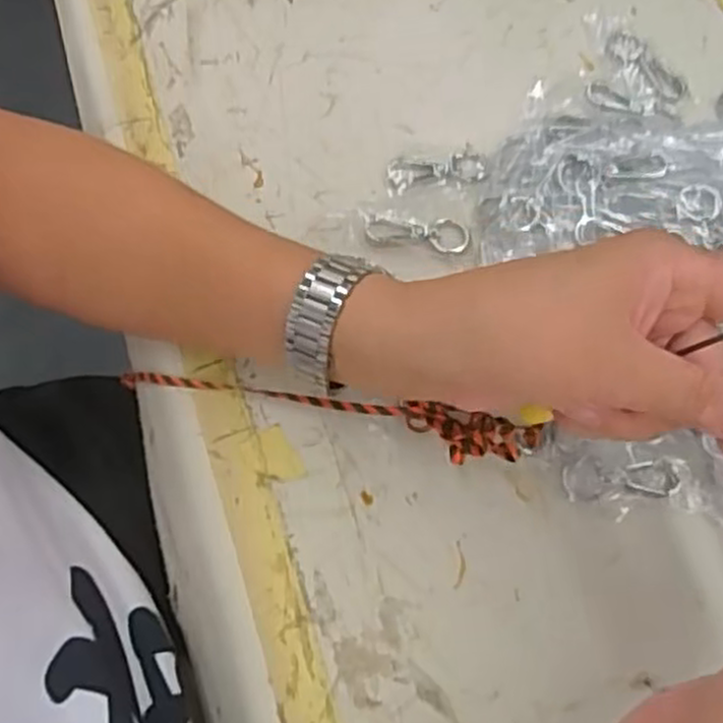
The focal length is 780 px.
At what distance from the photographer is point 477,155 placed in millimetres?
445

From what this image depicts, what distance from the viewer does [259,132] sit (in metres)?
0.446

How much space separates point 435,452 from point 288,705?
13.2 cm

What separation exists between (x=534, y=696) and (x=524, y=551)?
61mm

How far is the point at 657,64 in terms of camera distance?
0.464m

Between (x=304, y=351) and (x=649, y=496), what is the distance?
0.187m

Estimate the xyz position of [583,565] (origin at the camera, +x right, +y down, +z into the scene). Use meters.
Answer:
(0.104, 0.095, 0.376)

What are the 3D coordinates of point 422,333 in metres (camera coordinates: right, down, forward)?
(0.024, -0.012, 0.301)

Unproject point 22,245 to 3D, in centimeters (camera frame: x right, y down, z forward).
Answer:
(-15.7, -5.5, 35.8)

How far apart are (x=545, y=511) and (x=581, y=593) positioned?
3.9 centimetres

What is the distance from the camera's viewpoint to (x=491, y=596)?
1.223ft

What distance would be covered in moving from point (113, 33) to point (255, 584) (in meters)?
0.332

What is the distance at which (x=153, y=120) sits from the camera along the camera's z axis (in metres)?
0.449

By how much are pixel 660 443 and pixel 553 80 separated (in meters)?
0.226

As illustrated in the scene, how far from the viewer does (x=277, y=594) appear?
0.366 metres

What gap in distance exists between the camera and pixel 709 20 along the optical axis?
0.482 meters

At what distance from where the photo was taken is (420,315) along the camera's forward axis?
30.2 cm

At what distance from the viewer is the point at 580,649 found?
365 mm
